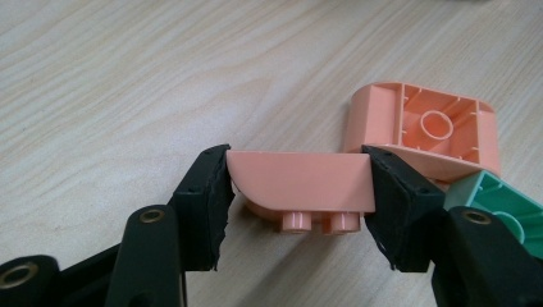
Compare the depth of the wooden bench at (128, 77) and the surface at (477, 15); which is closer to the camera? The wooden bench at (128, 77).
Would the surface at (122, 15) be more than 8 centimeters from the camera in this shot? Yes.
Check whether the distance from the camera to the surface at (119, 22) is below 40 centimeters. Yes.
